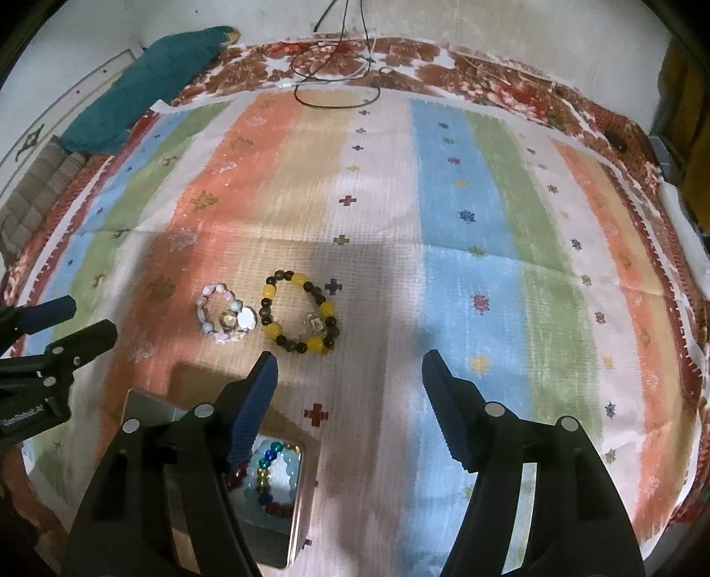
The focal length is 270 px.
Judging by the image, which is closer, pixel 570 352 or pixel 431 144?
pixel 570 352

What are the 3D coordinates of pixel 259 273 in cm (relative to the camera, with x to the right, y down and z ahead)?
(-9.4, -1.7, 26.0)

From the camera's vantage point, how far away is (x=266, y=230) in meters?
0.284

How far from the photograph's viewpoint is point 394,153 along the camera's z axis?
352mm

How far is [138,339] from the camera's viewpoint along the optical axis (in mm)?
214

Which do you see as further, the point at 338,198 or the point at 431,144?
the point at 431,144

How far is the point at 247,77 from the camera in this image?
0.515 m

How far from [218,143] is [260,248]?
26.1 cm

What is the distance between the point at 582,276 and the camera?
0.876ft

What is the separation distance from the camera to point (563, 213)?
1.045 feet

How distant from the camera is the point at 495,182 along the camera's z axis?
0.334 metres

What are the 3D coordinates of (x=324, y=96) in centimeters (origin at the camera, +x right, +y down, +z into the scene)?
(-5.9, -38.3, 44.1)

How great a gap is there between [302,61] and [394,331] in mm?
725

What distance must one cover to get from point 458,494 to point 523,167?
472mm

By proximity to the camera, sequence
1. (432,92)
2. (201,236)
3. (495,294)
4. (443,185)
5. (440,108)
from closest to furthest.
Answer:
1. (495,294)
2. (201,236)
3. (443,185)
4. (440,108)
5. (432,92)

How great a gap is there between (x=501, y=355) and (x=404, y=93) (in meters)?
0.536

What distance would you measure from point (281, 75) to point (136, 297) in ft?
1.996

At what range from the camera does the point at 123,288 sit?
0.242 metres

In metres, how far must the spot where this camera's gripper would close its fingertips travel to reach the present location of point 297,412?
0.107

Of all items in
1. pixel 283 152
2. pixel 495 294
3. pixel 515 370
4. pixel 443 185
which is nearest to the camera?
pixel 515 370

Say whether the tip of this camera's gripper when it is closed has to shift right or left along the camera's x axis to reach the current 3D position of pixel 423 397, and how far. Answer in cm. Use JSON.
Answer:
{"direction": "right", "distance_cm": 5.5}

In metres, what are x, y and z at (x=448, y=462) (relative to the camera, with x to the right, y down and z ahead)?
(0.076, 0.137, 0.177)

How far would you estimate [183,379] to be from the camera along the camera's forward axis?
20.6 centimetres

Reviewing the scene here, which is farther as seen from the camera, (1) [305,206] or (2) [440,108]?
(2) [440,108]

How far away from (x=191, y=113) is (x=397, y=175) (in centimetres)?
52.4

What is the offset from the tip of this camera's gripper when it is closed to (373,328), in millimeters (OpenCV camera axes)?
(16, -4, 104)

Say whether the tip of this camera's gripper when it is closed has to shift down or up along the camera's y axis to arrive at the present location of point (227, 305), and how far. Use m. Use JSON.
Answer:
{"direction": "up", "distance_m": 0.022}
